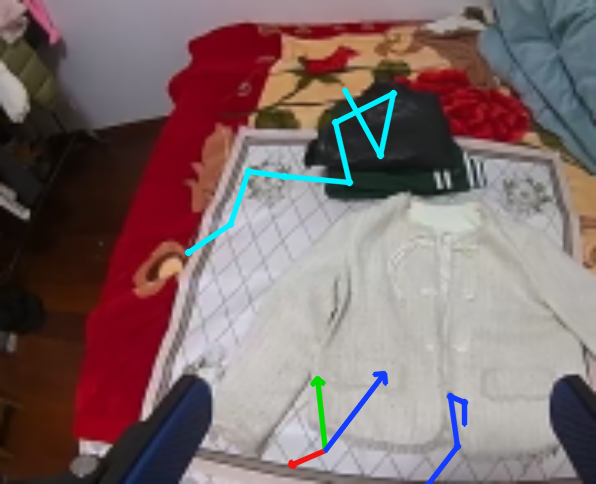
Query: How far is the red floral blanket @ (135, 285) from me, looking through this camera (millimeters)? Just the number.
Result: 981
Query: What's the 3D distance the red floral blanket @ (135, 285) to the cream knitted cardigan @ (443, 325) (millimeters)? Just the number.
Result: 742
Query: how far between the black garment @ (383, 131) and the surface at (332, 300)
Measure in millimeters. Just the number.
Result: 437
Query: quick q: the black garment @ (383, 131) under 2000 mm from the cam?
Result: yep
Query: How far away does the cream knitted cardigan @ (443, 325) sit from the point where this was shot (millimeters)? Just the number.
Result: 796
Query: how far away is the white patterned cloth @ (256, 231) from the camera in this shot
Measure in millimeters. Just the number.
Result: 1032
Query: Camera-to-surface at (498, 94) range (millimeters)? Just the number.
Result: 1166
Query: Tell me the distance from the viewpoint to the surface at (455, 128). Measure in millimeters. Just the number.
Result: 1120
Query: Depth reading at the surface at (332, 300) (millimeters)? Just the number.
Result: 854
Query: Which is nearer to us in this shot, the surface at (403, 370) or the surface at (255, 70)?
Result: surface at (403, 370)
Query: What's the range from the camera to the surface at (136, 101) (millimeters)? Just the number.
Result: 1987
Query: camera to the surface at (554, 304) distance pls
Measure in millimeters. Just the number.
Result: 755
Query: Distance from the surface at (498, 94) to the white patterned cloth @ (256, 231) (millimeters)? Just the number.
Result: 889
